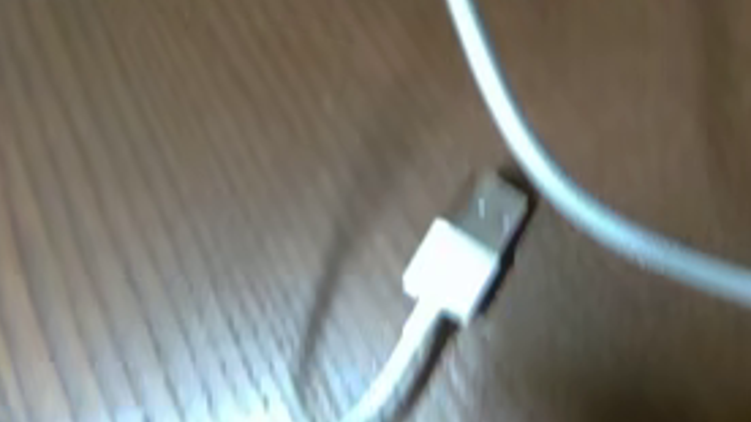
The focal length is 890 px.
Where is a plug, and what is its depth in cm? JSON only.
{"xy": [458, 262], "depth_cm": 16.9}
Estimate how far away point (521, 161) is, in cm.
17.1
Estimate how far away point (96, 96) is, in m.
0.210
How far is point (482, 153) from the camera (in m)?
0.174
